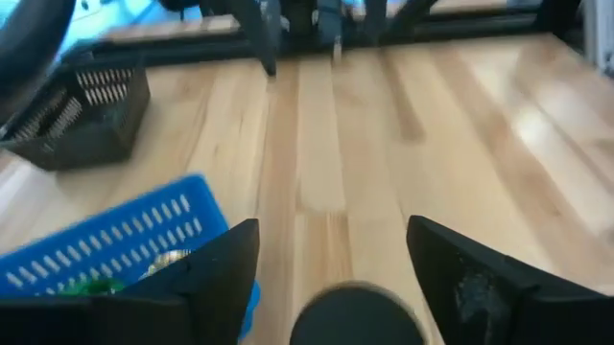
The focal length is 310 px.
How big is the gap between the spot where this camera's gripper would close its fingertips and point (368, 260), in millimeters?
132

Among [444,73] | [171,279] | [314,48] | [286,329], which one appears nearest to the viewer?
[171,279]

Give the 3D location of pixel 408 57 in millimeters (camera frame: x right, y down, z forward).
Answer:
(138, -164, 431)

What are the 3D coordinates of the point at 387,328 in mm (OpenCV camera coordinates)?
(27, 52, 105)

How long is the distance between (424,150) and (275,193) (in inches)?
5.90

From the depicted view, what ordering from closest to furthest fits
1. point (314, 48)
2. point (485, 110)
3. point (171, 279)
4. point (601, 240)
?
point (171, 279)
point (601, 240)
point (485, 110)
point (314, 48)

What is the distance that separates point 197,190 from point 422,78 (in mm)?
312

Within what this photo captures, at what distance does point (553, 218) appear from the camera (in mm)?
239

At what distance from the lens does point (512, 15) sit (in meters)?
0.459

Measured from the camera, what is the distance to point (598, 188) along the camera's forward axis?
0.254 m

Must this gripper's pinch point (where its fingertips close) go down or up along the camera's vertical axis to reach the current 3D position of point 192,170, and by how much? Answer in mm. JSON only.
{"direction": "up", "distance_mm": 25}

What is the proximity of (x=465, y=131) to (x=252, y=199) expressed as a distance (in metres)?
0.224

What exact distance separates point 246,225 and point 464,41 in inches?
18.93

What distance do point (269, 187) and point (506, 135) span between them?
24.0 cm

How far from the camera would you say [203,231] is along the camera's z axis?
24.6 centimetres

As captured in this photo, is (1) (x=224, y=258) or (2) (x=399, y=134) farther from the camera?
(2) (x=399, y=134)

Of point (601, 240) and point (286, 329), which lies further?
point (601, 240)

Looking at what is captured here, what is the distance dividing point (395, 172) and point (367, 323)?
0.197 metres

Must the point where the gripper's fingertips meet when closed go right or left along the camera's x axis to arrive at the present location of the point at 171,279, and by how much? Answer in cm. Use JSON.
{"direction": "left", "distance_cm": 3.8}

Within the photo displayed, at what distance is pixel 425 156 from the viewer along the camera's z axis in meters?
0.297

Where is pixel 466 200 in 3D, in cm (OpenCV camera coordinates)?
(13.2, 2.1, 25.8)

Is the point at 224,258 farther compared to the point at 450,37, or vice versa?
the point at 450,37

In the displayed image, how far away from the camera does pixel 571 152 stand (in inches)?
11.17

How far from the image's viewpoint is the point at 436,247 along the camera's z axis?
0.087 m

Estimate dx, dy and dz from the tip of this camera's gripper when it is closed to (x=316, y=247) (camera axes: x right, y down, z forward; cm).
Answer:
(-0.5, 3.7, 13.1)

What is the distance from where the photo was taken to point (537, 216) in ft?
0.794

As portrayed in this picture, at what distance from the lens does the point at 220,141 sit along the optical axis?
34.1 cm
